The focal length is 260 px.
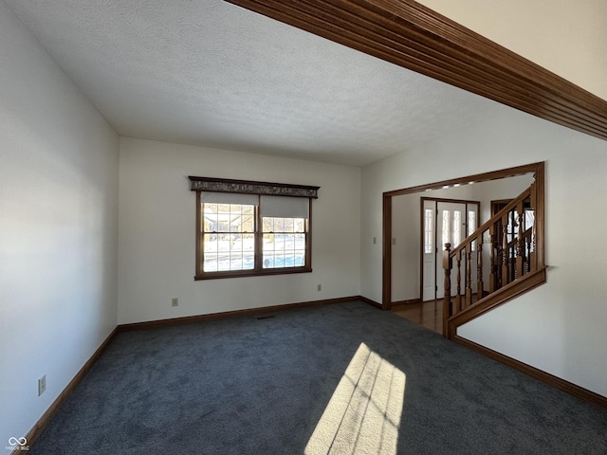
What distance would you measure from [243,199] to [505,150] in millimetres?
3492

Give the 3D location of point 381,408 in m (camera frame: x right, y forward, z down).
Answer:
(0.63, 2.09, 1.45)

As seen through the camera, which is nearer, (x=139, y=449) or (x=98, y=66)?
(x=139, y=449)

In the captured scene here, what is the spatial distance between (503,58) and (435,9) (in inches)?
16.2

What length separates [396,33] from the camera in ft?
2.88

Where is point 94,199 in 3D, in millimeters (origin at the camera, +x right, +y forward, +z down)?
(-2236, 2785, -299)

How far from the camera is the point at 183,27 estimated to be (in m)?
1.66

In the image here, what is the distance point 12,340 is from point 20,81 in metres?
1.59

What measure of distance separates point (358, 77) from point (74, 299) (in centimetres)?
314

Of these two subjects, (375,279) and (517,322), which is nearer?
(517,322)

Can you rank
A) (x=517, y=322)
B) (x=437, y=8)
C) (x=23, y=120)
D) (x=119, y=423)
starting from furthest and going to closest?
1. (x=517, y=322)
2. (x=119, y=423)
3. (x=23, y=120)
4. (x=437, y=8)

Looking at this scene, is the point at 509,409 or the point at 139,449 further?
the point at 509,409

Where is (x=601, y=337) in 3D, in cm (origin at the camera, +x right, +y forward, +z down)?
(246, 215, 91)

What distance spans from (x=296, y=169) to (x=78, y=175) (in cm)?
303

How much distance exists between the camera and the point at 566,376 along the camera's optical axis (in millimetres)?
2326

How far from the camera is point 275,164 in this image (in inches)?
177

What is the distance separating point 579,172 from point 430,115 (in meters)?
1.39

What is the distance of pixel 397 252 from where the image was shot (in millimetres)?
4906

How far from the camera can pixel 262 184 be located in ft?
14.0

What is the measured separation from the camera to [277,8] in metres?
0.78

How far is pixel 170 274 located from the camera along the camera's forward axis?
3.82 meters

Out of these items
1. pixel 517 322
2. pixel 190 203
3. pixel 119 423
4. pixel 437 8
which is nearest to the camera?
pixel 437 8

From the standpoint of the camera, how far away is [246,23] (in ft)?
5.28
